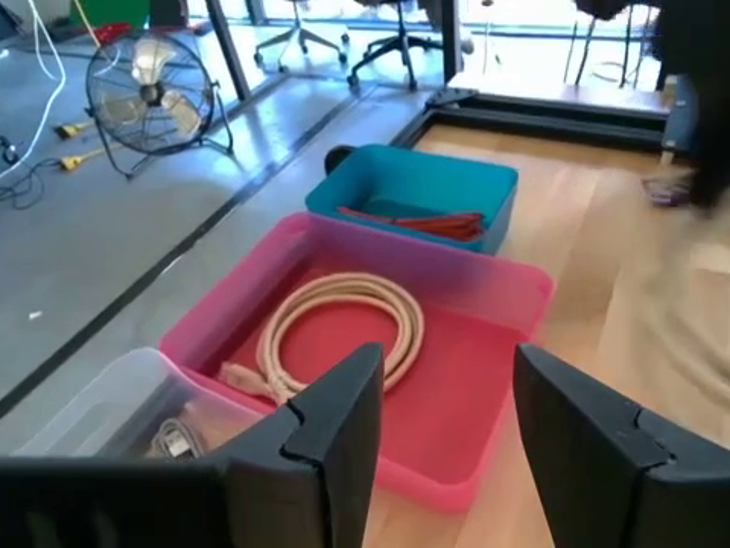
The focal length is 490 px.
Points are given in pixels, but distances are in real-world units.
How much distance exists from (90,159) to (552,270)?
2.921 meters

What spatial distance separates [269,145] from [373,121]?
56.0 centimetres

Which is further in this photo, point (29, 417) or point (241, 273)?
point (29, 417)

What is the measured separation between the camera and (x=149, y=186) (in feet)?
8.107

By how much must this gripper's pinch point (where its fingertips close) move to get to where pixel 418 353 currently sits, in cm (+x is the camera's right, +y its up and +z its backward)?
(2.8, -4.7, -30.4)

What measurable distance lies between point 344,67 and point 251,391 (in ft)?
10.465

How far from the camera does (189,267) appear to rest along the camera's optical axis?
76.89 inches

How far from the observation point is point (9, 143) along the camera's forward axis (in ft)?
9.448

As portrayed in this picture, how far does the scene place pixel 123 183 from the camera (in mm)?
2532

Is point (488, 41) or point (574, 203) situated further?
point (488, 41)

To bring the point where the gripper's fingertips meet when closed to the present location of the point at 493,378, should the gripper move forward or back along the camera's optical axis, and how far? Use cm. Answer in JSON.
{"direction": "forward", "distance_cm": 27.5}

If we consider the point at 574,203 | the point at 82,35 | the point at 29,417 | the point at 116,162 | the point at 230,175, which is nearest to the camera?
the point at 574,203

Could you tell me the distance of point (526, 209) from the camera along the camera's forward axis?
53.3cm

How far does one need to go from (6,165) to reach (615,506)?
3465mm

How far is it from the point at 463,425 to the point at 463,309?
0.115 metres

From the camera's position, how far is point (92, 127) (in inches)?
121.25

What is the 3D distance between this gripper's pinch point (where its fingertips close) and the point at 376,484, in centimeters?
26.0

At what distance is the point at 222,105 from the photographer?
3.036 metres

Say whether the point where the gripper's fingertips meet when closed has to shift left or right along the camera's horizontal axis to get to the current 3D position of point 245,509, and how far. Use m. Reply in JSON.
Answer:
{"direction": "left", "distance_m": 0.028}

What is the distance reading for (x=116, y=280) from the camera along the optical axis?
6.448 feet

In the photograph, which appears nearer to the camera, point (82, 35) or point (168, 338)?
point (168, 338)

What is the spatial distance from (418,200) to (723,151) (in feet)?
1.200

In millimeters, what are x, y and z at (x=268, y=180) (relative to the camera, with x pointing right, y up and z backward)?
(-445, 438, -2349)

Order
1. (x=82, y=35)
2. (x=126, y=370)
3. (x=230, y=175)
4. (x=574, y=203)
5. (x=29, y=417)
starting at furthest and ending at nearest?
(x=82, y=35)
(x=230, y=175)
(x=29, y=417)
(x=574, y=203)
(x=126, y=370)

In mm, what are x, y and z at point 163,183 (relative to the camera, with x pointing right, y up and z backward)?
(-975, 441, -2478)

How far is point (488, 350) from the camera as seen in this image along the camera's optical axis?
404 millimetres

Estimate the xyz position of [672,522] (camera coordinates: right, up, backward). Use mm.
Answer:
(33, -27, -50)
